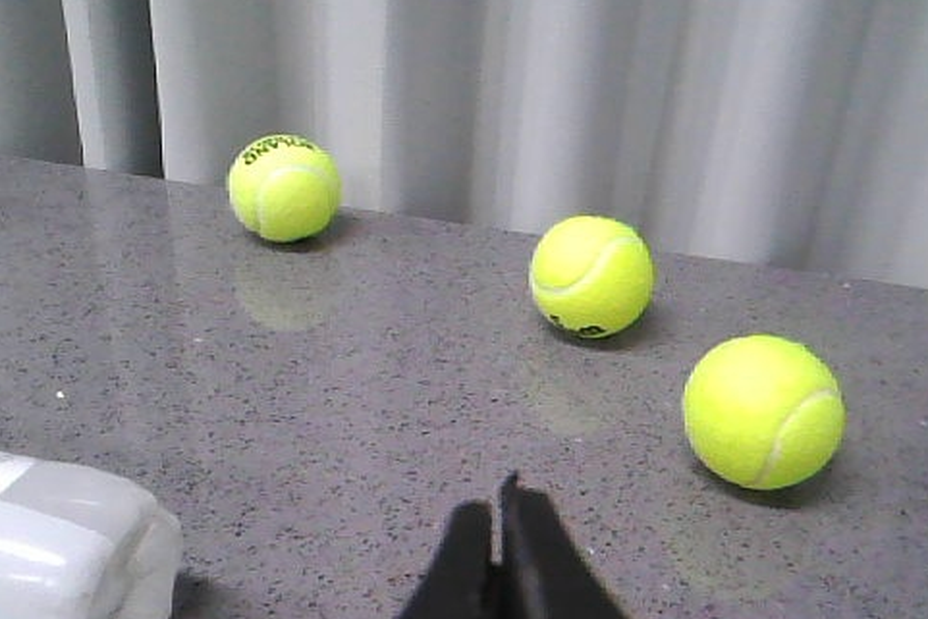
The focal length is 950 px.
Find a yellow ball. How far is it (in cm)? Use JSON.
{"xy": [764, 405], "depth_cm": 39.0}
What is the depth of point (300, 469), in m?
0.411
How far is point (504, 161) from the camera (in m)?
0.660
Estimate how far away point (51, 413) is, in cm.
43.4
